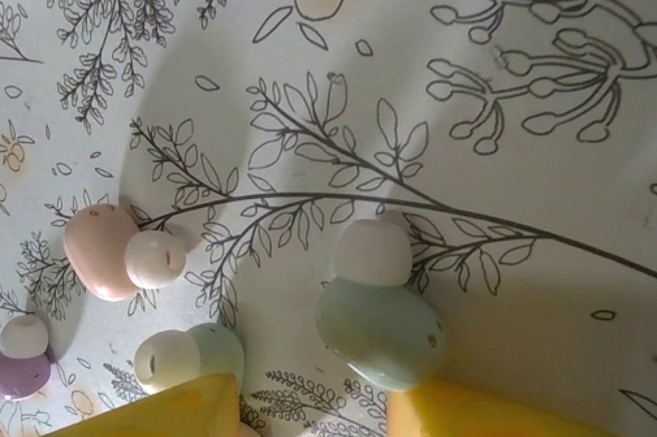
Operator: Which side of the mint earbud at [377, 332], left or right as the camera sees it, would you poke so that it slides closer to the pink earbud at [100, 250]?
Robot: right
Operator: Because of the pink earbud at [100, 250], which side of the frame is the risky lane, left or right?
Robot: left
